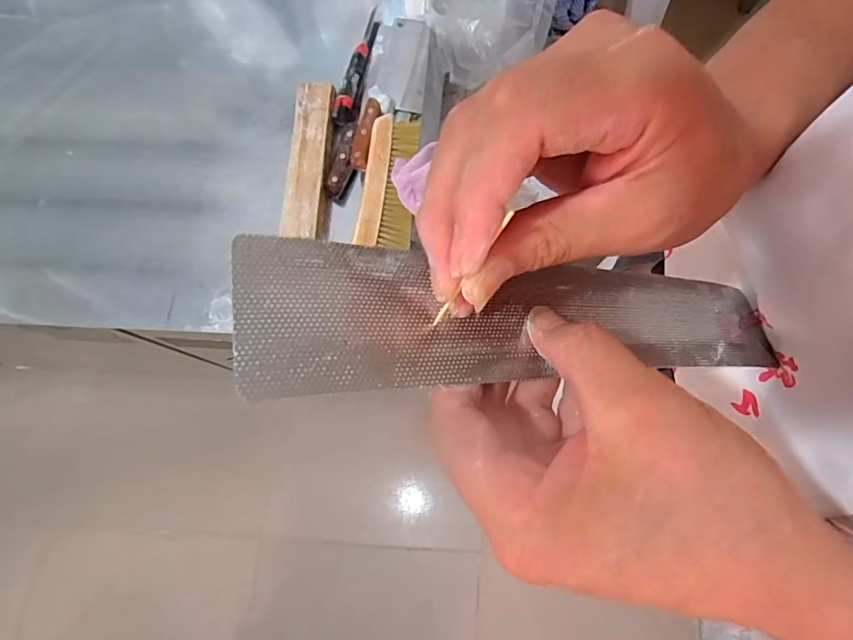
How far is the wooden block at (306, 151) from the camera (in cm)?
74.5
